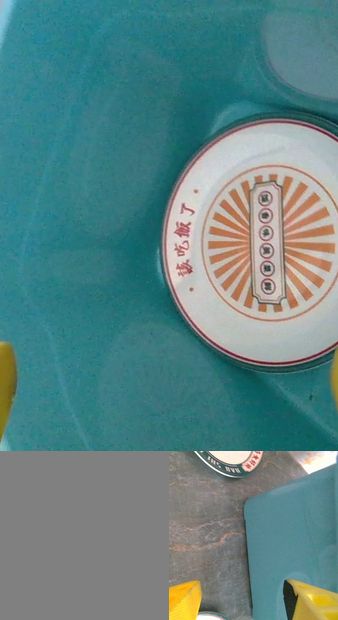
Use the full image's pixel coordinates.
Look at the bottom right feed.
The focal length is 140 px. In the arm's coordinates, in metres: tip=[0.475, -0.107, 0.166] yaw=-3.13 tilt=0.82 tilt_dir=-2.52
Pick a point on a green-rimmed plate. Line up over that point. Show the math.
Green-rimmed plate: at (231, 460)
Where the gripper would land: (178, 558)
Error right in the image ≈ 0.094 m
Error up in the image ≈ 0.171 m
Image right, in the arm's axes = (cos(yaw), sin(yaw)) = (cos(-3.13), sin(-3.13)) = (-1.000, -0.012)
Image up, in the arm's axes = (-sin(yaw), cos(yaw)) = (0.012, -1.000)
Move = error right × image right + error up × image up = 0.094 × (-1.000, -0.012) + 0.171 × (0.012, -1.000) = (-0.092, -0.172) m
New position = tip + move = (0.475, -0.107) + (-0.092, -0.172) = (0.383, -0.279) m
Length of the move = √((-0.092)² + (-0.172)²) = 0.195 m
Lined up before moving (within 0.02 m)? 0.195 ≥ 0.02, so no
